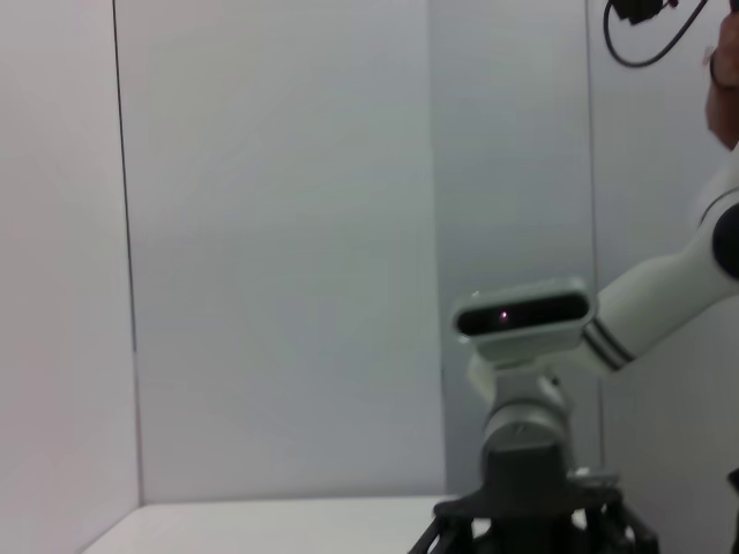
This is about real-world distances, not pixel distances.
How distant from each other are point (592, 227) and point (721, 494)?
623mm

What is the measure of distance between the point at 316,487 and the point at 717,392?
3.301ft

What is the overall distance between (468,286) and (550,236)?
0.203 metres

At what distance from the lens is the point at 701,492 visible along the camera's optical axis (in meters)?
1.503

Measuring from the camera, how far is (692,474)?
1502 millimetres

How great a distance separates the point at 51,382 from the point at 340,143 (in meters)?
0.427

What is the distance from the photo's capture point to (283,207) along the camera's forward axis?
882 mm

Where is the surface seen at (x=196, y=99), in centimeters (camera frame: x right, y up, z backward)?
(-20.6, 22.6, -88.4)

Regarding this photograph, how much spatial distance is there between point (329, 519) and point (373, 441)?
0.372 feet

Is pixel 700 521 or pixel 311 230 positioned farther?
pixel 700 521

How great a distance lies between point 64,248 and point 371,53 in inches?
16.81

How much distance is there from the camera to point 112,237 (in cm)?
85.3

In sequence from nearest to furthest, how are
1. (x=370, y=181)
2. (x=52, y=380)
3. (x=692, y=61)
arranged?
(x=52, y=380) < (x=370, y=181) < (x=692, y=61)

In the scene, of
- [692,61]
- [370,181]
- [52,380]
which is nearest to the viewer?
[52,380]

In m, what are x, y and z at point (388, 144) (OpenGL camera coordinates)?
(0.033, 0.169, -0.873)

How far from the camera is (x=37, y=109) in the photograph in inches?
27.98

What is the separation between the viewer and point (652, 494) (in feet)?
4.964

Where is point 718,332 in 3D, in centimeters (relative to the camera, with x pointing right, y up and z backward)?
(74.9, -11.1, -149.3)

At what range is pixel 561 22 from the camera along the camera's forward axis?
1.467 metres

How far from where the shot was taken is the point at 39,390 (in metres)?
0.693

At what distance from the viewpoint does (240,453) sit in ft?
2.929

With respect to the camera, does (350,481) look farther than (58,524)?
Yes

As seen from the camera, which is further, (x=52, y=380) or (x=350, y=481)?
(x=350, y=481)
